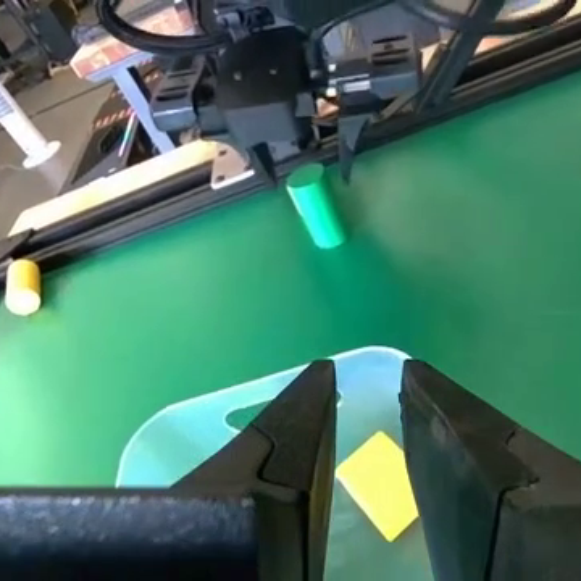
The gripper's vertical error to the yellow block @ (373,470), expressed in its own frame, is 9.8 centimetres down.
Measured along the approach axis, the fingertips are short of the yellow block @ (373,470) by 9.7 centimetres.
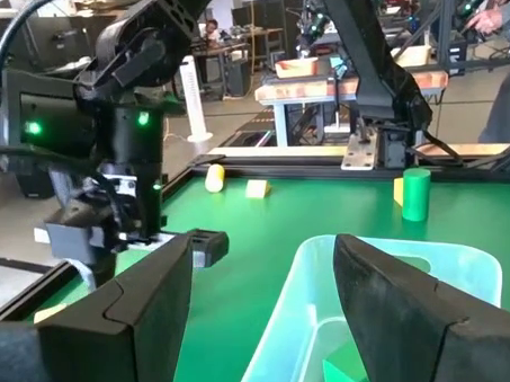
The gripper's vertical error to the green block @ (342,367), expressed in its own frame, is 13.8 centimetres down.
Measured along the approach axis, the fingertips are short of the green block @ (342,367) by 8.9 centimetres.
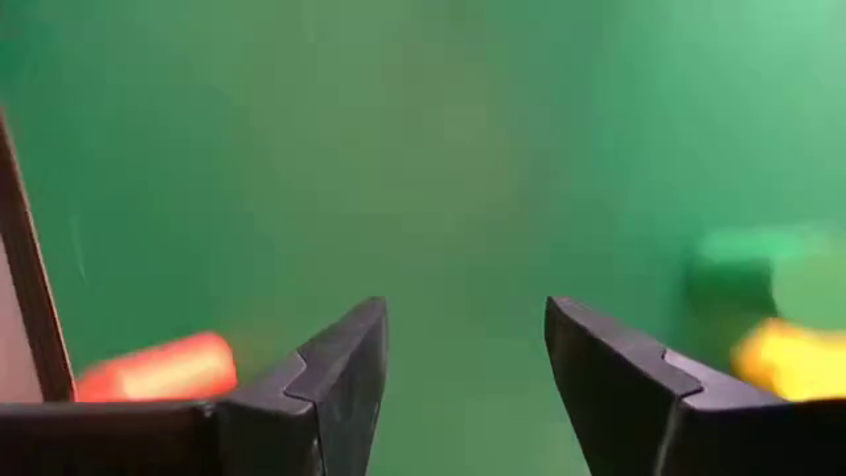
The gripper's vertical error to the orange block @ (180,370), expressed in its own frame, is 6.6 centimetres down.
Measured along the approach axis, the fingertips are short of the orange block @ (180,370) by 6.2 centimetres.
